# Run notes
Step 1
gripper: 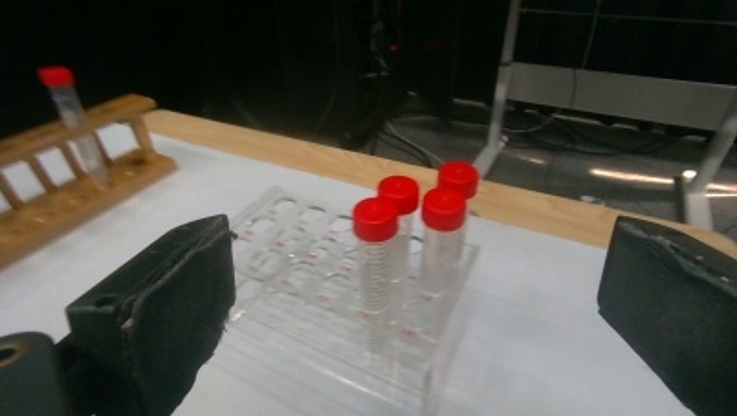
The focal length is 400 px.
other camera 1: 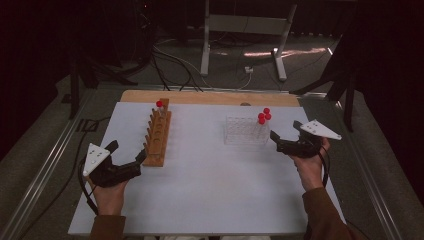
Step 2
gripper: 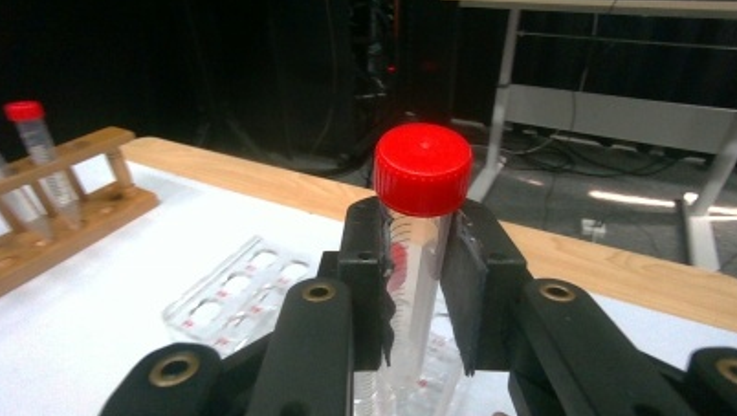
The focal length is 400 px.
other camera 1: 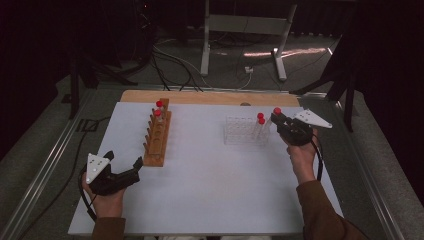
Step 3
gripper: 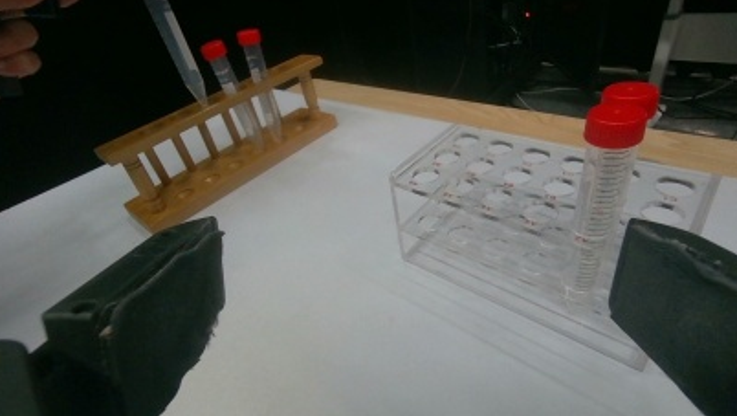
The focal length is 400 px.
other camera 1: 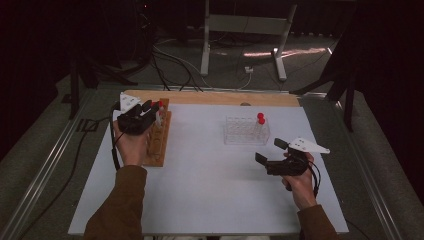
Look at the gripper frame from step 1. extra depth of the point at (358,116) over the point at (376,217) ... 1569 millimetres
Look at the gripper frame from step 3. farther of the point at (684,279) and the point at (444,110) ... the point at (444,110)
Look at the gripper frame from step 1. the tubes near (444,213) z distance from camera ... 176 millimetres
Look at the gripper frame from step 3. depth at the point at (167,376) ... 69 millimetres
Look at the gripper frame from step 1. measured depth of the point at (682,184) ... 1446 millimetres
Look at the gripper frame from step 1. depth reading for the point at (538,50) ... 1606 millimetres
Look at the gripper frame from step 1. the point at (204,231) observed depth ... 83 millimetres
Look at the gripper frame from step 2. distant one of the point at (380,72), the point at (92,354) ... the point at (380,72)
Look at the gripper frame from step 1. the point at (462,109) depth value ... 2126 millimetres
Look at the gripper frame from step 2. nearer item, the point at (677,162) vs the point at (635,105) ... the point at (635,105)
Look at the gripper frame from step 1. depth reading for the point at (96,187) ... 413 millimetres
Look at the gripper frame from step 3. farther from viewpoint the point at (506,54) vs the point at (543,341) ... the point at (506,54)
